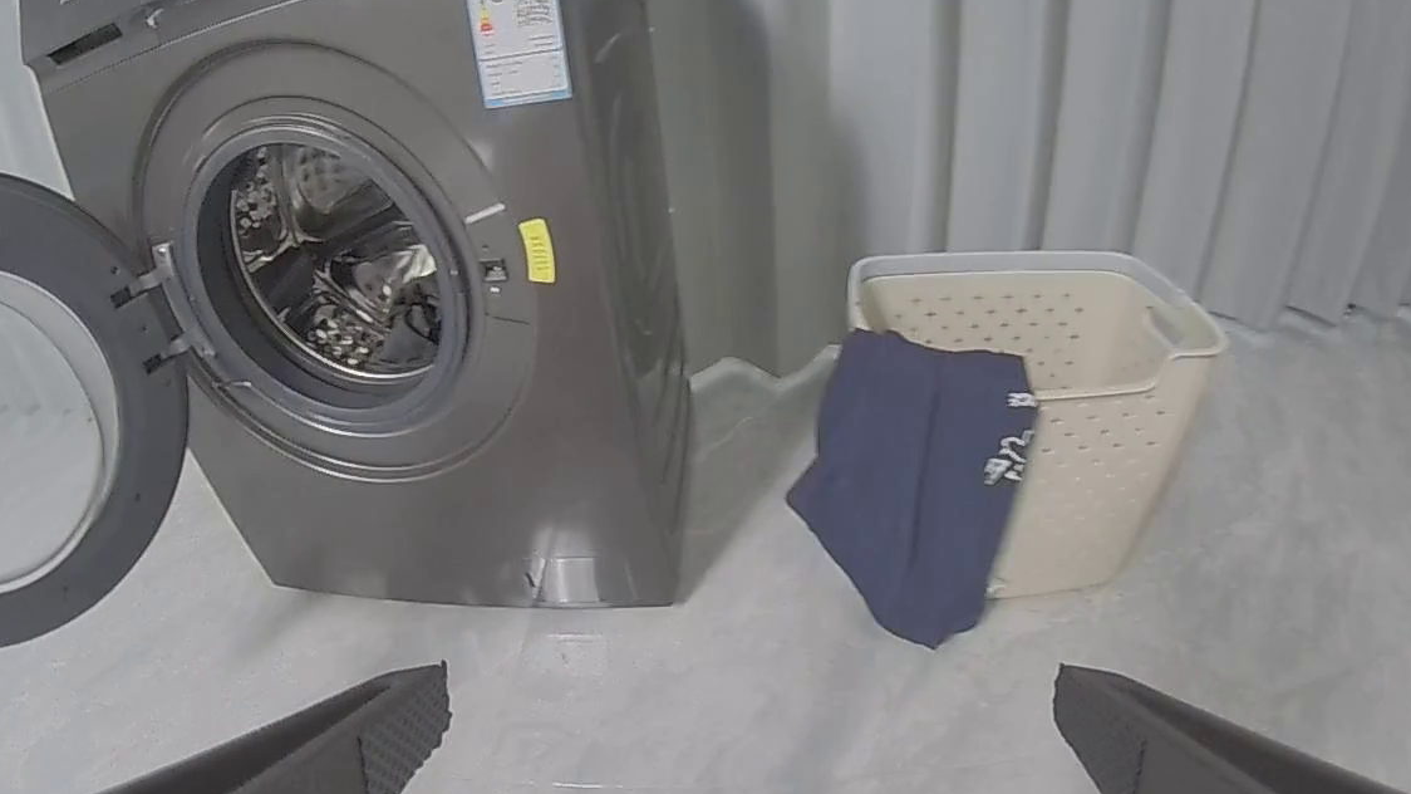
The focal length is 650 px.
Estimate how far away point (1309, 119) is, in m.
0.959
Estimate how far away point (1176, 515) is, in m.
0.818
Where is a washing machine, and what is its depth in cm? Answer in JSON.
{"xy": [360, 243], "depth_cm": 85.0}
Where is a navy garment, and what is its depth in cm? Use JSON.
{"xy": [913, 478], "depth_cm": 57.7}
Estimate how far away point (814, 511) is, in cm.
65.9
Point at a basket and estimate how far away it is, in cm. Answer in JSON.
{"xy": [1114, 349], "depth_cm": 79.2}
